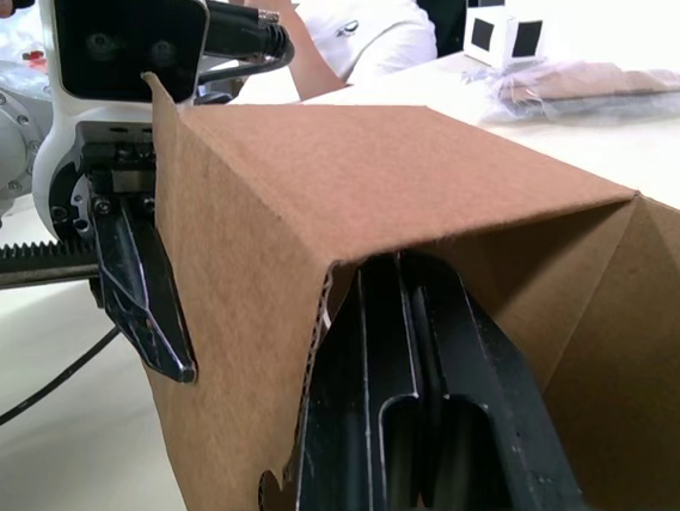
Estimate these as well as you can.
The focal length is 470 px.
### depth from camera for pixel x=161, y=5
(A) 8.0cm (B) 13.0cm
B

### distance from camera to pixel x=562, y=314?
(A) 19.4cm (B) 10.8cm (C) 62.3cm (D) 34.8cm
B

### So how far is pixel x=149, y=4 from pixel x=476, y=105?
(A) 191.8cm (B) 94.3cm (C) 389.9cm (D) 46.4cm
D

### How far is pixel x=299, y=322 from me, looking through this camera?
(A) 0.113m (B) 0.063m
B

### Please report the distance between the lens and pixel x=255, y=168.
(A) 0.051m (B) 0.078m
B

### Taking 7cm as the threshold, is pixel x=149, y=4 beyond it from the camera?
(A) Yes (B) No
A

